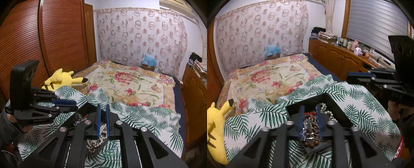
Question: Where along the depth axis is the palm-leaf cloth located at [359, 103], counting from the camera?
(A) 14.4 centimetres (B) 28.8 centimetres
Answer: (B)

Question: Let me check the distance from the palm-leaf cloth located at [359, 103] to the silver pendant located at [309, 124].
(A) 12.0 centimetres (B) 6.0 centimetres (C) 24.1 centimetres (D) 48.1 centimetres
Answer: (C)

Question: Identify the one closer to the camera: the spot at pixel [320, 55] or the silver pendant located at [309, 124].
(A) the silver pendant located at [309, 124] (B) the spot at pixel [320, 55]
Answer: (A)

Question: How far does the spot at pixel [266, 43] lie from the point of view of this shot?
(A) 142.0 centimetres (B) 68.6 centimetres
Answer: (A)

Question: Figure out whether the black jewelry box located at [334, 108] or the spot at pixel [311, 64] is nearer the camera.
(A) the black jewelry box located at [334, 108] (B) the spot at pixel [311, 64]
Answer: (A)

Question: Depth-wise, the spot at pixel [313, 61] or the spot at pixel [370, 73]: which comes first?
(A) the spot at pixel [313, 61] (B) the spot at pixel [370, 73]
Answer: (B)

